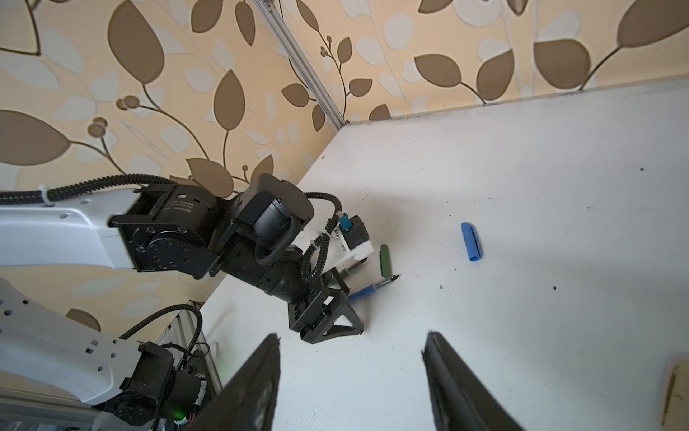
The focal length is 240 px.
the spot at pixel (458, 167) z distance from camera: 45 centimetres
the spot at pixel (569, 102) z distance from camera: 40 centimetres
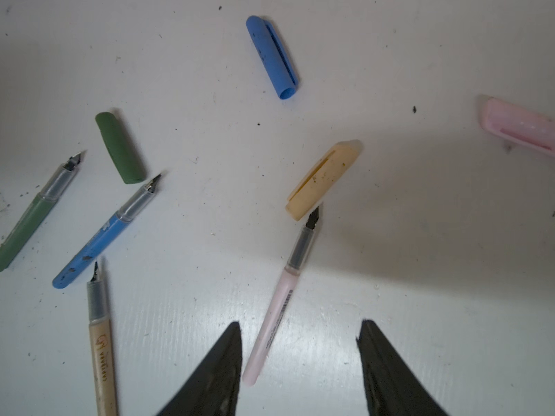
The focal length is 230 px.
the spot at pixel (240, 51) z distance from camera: 18 centimetres
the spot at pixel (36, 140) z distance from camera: 22 centimetres
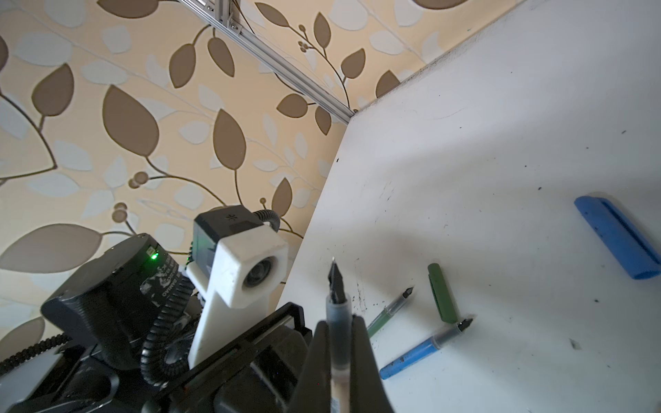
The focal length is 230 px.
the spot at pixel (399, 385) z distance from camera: 24 centimetres
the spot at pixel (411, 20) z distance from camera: 43 centimetres
